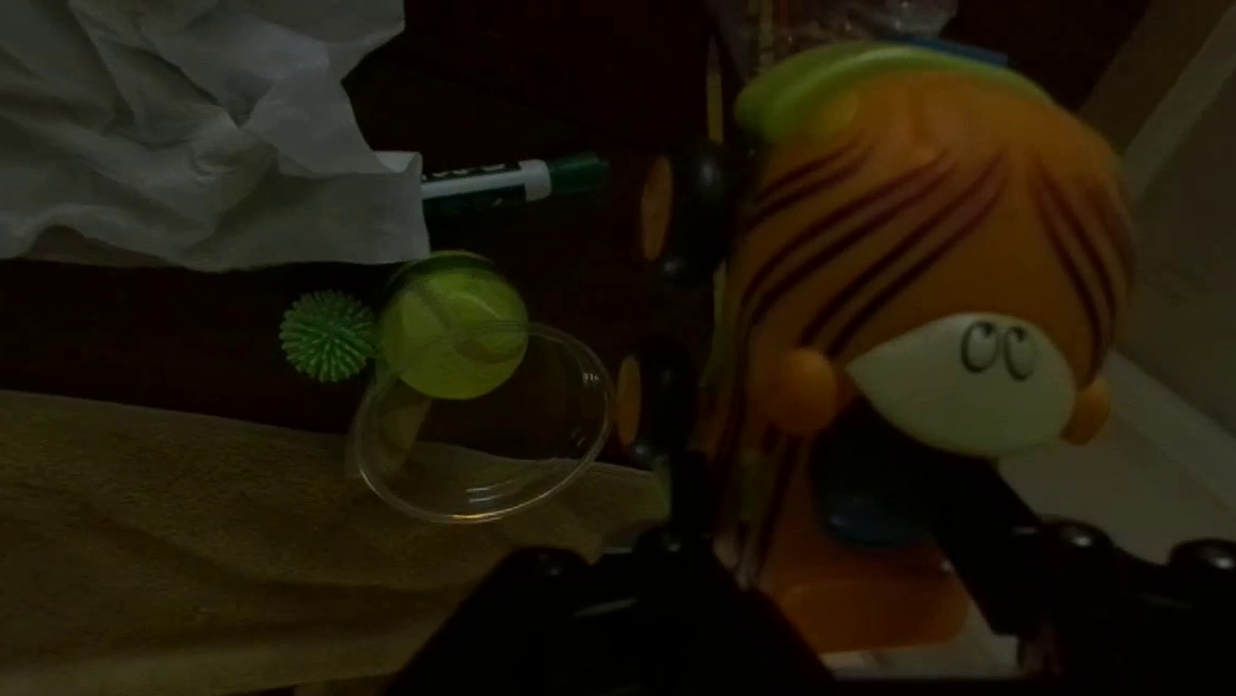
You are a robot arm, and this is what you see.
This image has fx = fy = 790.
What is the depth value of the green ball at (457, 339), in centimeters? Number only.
31.3
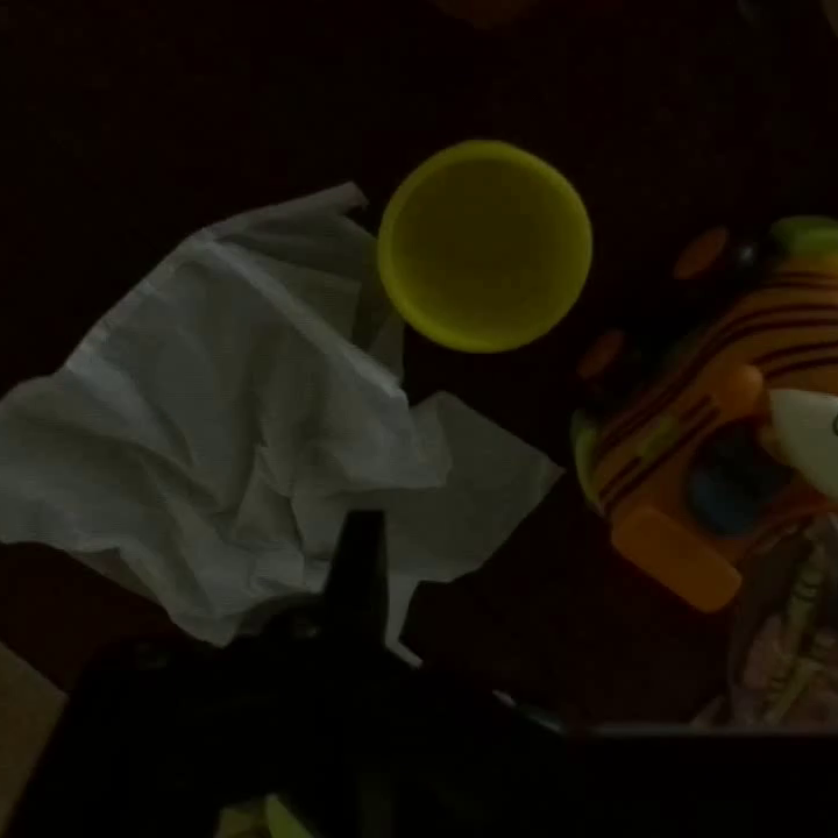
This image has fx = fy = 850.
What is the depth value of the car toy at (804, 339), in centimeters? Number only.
23.2
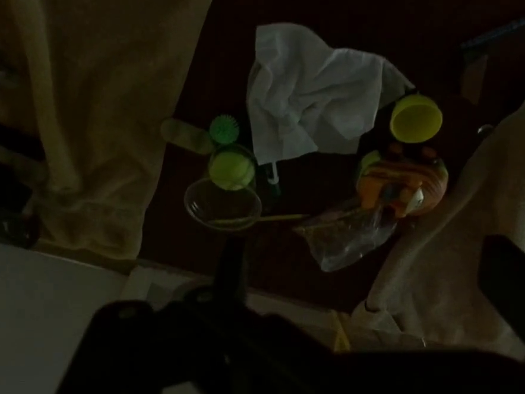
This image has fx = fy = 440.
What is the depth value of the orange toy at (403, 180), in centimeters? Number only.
55.8
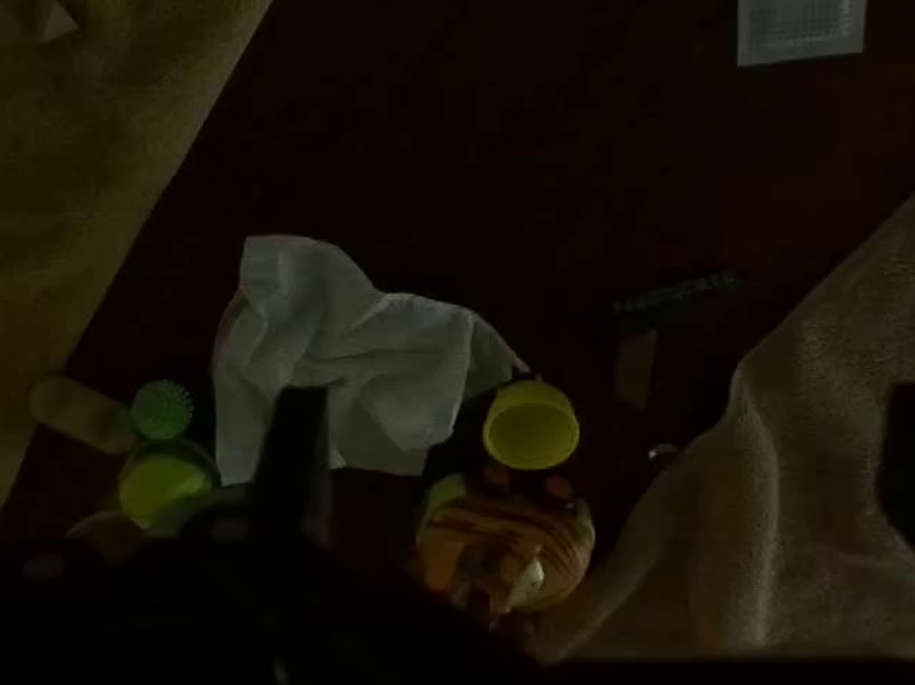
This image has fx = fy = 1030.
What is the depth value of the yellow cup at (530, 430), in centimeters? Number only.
65.6
